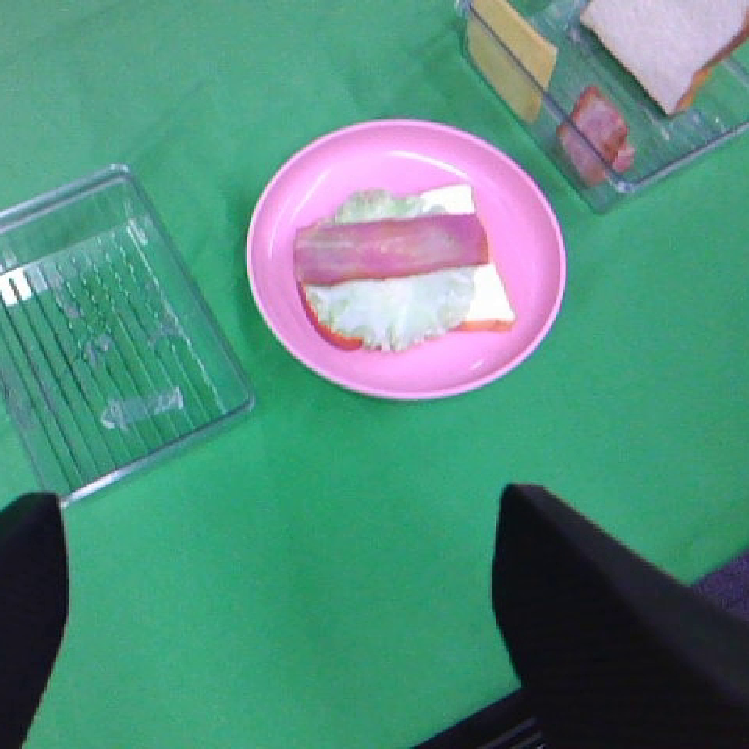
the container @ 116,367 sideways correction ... left: 10.3 cm
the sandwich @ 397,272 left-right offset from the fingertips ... right: 8.5 cm
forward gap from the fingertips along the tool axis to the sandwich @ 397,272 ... 38.9 cm
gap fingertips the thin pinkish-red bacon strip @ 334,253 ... 40.5 cm
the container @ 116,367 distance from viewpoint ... 51.5 cm
